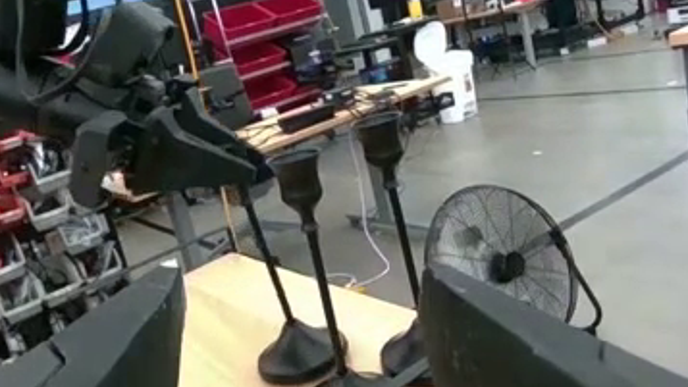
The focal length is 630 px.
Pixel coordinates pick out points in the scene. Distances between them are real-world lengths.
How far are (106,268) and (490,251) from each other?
1409 mm

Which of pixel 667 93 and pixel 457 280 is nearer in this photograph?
pixel 457 280

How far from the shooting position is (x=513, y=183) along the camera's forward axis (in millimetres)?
3796

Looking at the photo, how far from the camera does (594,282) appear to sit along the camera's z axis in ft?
8.430

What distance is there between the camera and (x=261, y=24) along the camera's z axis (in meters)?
4.692

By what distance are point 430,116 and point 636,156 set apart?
6.129ft

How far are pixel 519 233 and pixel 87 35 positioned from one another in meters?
1.879

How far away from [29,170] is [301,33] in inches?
117.28

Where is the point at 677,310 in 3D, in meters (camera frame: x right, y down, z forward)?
(1.081, 0.386, 2.269)

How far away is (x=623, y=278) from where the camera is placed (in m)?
2.544

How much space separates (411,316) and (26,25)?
0.351m

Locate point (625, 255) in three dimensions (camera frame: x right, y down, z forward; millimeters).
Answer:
(1106, 245, 2723)

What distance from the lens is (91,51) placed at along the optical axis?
39.8 cm

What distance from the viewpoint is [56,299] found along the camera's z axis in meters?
2.211

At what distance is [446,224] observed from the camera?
2.090 metres

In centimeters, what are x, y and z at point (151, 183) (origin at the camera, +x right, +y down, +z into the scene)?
(-13.1, -0.7, 41.0)

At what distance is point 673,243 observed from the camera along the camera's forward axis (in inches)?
107.54

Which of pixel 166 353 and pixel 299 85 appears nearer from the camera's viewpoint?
pixel 166 353

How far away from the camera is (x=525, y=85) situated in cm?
594.6

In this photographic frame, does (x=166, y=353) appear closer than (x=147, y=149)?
Yes

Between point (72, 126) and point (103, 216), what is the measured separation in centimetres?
205.2

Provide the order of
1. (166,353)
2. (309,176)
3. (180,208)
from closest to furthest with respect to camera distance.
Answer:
(166,353)
(309,176)
(180,208)

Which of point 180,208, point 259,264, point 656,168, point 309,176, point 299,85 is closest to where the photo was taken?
point 309,176
